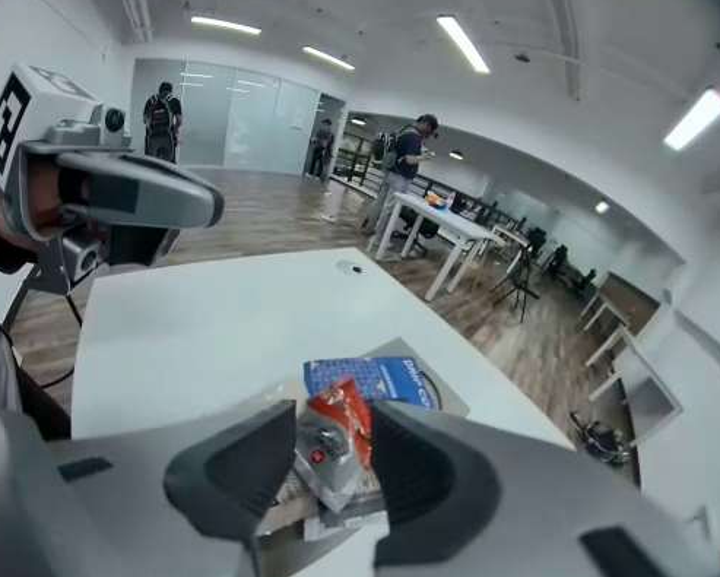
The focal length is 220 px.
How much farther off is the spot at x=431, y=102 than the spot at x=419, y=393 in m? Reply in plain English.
Taking the spot at x=419, y=393 as the reference, the spot at x=431, y=102 is farther away by 3.49 metres.

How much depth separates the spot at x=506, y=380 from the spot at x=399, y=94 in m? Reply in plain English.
Behind the spot at x=506, y=380, at a greater camera distance, sits the spot at x=399, y=94, by 3.66 metres.

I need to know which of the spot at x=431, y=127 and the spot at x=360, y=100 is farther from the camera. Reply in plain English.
In this photo, of the spot at x=431, y=127 and the spot at x=360, y=100, the more distant one is the spot at x=360, y=100.

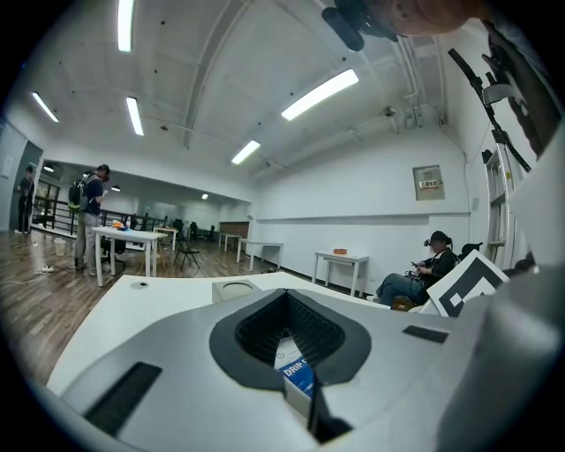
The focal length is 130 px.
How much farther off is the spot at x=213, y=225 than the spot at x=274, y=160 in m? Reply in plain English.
Taking the spot at x=274, y=160 as the reference, the spot at x=213, y=225 is farther away by 2.16 metres.

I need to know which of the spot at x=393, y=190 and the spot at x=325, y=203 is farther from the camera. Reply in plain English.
In this photo, of the spot at x=393, y=190 and the spot at x=325, y=203, the more distant one is the spot at x=325, y=203.

